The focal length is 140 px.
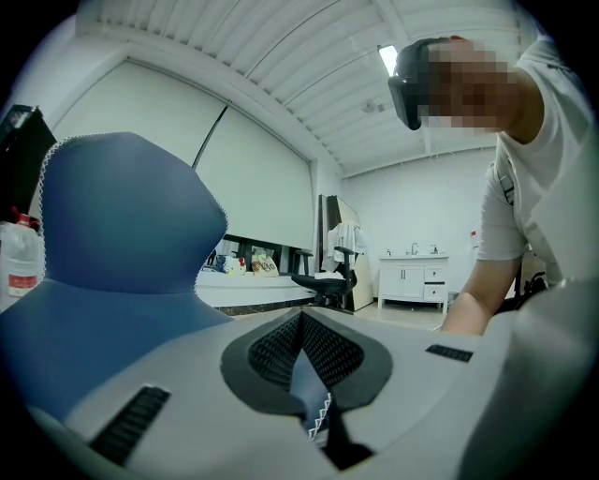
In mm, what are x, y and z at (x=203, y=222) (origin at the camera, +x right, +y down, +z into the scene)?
(-267, -47, 341)

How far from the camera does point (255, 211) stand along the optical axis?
1.678 metres

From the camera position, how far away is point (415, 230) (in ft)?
7.089

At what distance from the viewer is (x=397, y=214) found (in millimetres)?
2427

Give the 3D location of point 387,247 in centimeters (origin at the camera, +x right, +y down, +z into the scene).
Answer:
(164.1, 15.2, 243.9)

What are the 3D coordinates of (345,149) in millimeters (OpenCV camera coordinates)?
(935, -1906, 2613)

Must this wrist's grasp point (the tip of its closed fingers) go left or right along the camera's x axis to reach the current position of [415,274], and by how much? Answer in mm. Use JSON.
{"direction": "right", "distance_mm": 1628}

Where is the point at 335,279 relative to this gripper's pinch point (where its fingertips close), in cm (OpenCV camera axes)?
(29.7, 30.3, 110.9)

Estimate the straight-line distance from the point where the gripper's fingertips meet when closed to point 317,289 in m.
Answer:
1.182

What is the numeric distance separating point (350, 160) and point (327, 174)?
75.8 centimetres

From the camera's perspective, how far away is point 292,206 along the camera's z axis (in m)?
2.130

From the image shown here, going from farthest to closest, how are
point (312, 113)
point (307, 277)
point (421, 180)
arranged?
1. point (421, 180)
2. point (312, 113)
3. point (307, 277)

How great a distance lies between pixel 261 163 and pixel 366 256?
8.011 ft

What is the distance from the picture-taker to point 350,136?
89.36 inches

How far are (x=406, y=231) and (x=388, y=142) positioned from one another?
177.1 cm

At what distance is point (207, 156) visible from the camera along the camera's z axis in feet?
4.175

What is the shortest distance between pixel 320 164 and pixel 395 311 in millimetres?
2857

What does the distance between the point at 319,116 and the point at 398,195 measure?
6.866ft

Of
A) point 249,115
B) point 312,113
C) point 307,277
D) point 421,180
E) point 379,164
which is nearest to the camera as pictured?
point 307,277

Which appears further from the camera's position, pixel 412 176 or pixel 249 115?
pixel 412 176

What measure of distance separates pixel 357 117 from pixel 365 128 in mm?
284

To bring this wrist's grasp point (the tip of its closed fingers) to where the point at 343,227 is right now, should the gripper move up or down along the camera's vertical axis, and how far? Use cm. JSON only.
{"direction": "up", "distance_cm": 21.7}

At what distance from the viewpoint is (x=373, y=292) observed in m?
2.411

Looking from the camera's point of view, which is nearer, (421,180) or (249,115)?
(249,115)

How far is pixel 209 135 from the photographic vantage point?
128.7 cm

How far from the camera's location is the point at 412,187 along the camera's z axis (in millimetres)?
2284

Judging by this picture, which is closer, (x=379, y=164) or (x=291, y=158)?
(x=291, y=158)
